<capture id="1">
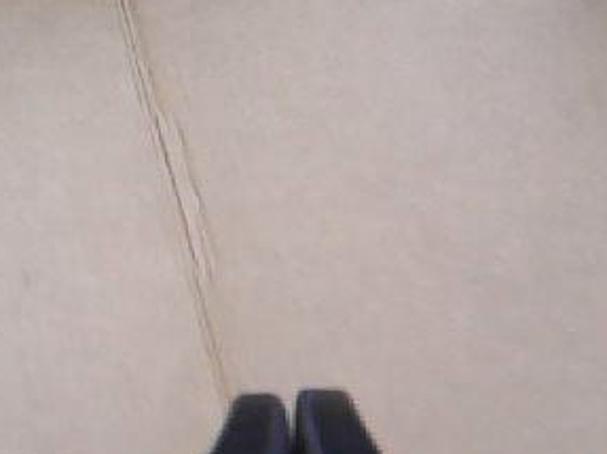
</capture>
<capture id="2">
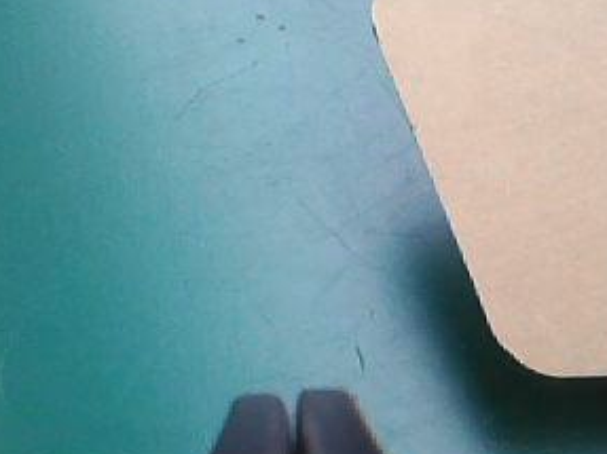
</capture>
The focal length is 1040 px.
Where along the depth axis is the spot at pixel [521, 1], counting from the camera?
Roughly 274mm.
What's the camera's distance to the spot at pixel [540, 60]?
Roughly 268mm.
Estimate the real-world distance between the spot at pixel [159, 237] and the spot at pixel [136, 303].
Roughly 25mm.
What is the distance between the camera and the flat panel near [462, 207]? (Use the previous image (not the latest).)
Roughly 302mm.
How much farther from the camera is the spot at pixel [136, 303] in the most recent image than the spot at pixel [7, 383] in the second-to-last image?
77mm.
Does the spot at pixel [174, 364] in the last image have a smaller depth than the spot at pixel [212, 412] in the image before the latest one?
No.
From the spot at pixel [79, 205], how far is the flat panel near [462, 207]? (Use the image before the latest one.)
Roughly 110mm.
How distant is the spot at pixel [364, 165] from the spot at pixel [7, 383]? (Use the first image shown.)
Roughly 119mm.
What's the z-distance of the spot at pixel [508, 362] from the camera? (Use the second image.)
Roughly 320mm.
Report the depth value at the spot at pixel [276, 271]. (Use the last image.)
Roughly 343mm.
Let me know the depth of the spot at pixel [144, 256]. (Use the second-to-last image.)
Roughly 291mm.
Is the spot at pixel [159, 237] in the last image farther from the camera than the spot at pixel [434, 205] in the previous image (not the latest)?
Yes.
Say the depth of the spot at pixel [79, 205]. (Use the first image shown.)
Roughly 298mm.
